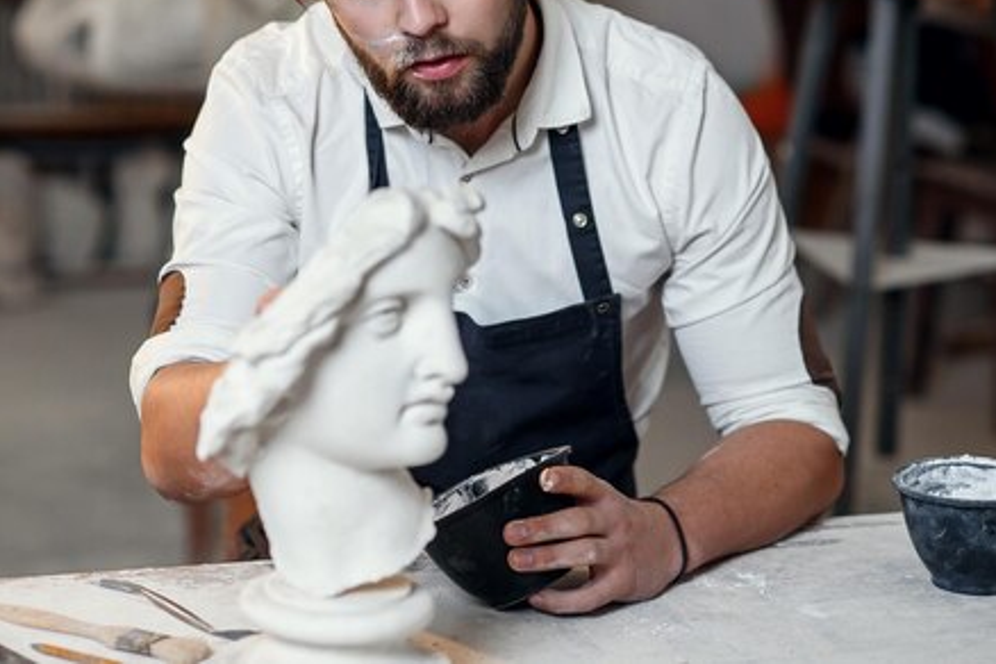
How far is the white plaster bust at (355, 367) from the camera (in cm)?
169.8
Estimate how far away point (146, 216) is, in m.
6.74
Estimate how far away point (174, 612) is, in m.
1.99
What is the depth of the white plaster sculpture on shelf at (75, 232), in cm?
669.5
